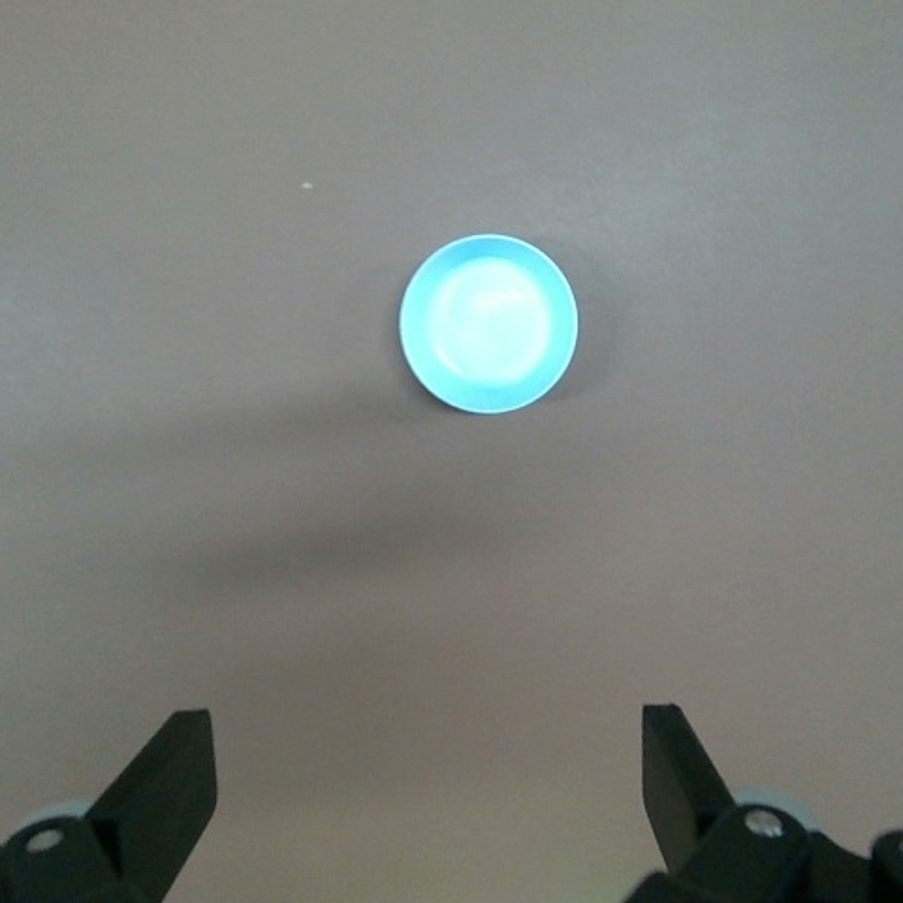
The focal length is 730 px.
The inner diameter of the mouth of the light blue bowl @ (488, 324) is 11.4cm.
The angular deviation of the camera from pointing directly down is 13°.
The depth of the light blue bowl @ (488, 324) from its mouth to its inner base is 1.7cm.
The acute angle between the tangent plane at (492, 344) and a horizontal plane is 1°.
